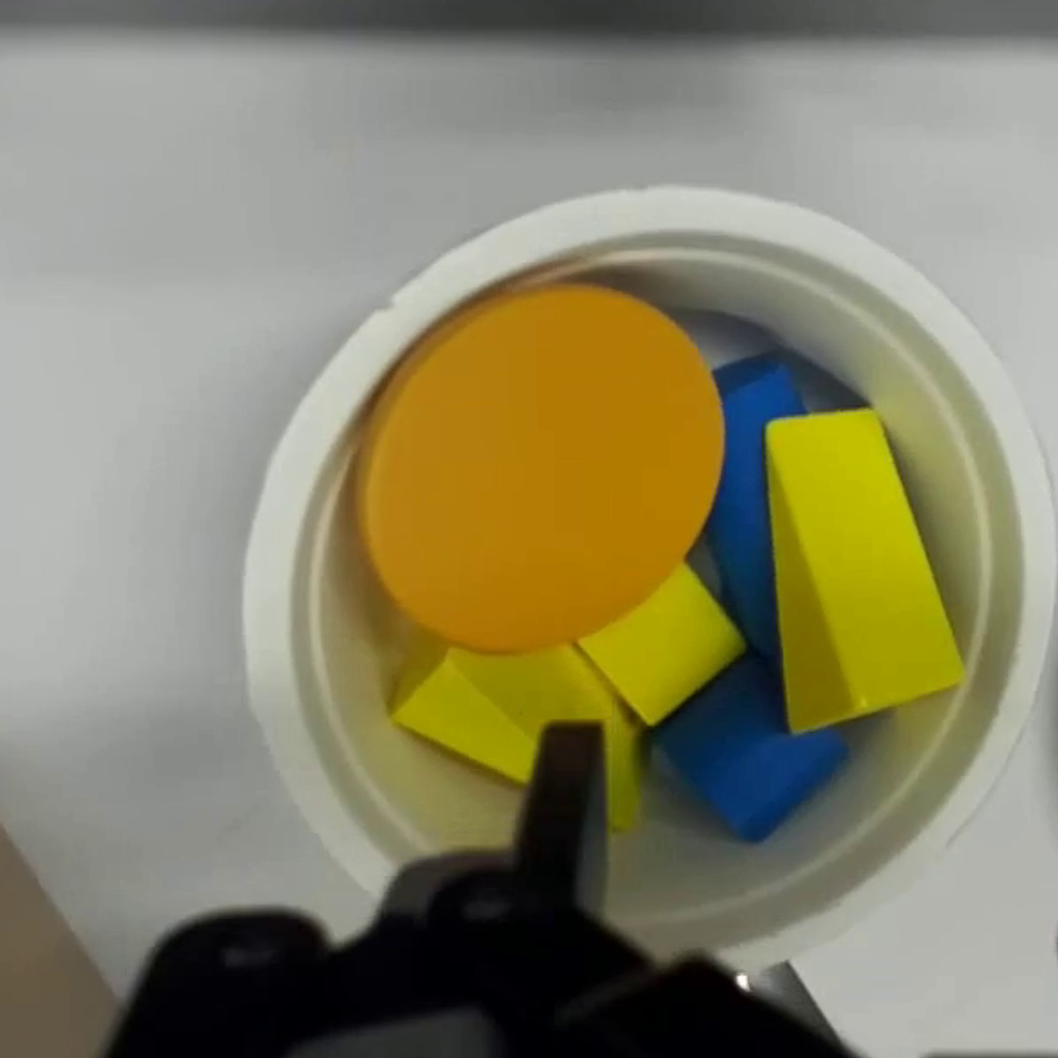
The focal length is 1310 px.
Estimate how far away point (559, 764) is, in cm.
14.3
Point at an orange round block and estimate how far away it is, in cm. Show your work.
Pixel: (543, 434)
Opposite edges: (360, 506), (721, 428)
Apparent span = sqrt((721 - 360)**2 + (506 - 428)**2) = 369 px
Actual span ~ 6.8 cm
Distance = focal length * actual span / apparent span = 1310 * 6.8 / 369 = 24.1 cm
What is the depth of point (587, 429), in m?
0.237
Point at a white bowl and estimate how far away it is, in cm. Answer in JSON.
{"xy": [709, 250], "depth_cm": 23.9}
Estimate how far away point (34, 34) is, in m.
0.253
